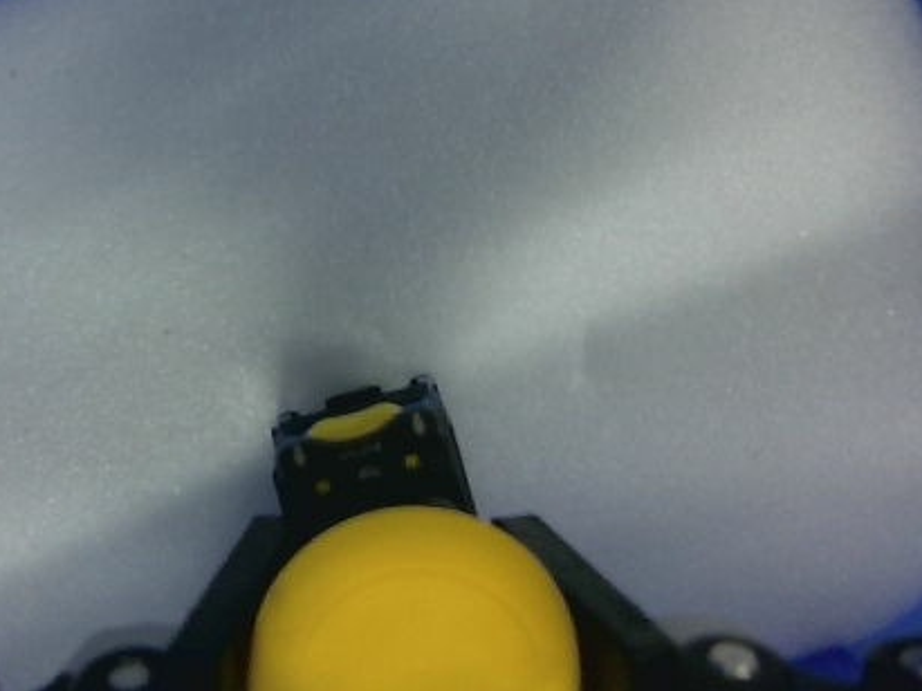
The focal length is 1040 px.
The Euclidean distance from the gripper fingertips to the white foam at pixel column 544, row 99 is 8 centimeters.
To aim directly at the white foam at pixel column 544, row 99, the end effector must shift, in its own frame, up.
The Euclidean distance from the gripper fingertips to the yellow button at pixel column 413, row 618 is 4 centimeters.
